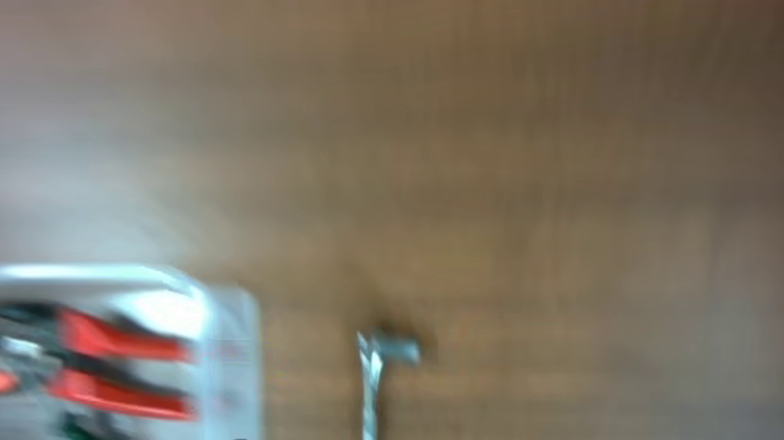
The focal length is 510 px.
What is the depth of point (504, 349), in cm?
28.2
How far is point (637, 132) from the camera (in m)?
0.28
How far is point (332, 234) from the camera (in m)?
0.29
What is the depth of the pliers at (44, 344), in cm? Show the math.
True size ≈ 4.7 cm
Edge pixels: (40, 384), (49, 302)
Apparent size = √((49 − 40)² + (384 − 302)²) = 82 px
Depth = focal length × true size ÷ apparent size = 510 × 4.7 ÷ 82 = 29.2 cm
